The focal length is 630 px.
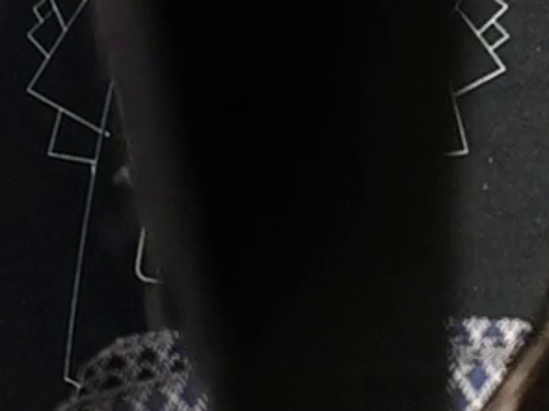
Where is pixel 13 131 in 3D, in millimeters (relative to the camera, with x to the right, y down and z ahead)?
(-90, -25, 203)

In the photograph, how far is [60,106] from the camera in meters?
0.201

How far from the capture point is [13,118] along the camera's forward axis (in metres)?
0.204

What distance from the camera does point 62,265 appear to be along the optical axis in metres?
0.193

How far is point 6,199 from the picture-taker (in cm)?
20.0

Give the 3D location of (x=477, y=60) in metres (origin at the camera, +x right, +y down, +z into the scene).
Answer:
(0.061, -0.044, 0.179)

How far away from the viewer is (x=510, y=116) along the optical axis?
17.5 centimetres

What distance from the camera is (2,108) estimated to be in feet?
0.674

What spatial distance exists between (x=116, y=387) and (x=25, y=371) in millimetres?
147

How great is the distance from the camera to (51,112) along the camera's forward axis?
0.201 meters

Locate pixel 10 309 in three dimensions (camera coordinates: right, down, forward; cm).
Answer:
(-8.8, 3.5, 19.4)

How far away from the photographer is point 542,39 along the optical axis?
0.176 meters

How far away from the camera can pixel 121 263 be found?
189 millimetres

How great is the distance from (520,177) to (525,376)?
5.90 inches

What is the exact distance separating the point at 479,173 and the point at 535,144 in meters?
0.020
